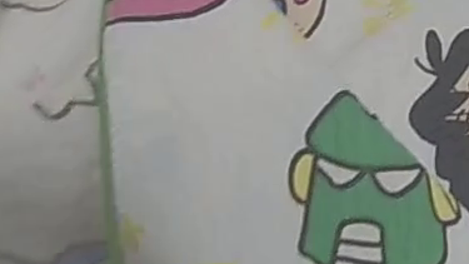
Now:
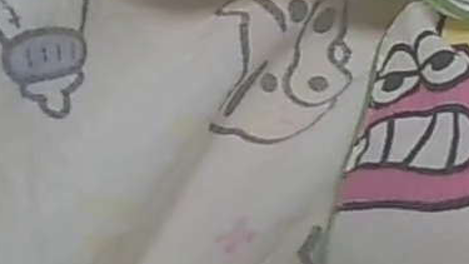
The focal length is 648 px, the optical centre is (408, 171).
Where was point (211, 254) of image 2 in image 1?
[19, 89]
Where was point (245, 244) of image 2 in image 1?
[41, 82]
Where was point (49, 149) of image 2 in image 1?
out of view
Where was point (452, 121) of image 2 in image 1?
out of view
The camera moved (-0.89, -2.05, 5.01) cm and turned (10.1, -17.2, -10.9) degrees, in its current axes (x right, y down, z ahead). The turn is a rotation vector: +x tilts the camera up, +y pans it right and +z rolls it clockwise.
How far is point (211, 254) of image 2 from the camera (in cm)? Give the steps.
Match in image 1: (19, 89)
Lens distortion: too large to triangulate
Depth ≈ 11.3 cm
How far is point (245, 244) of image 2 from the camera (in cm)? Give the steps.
Match in image 1: (41, 82)
Lens distortion: too large to triangulate
Depth ≈ 11.5 cm
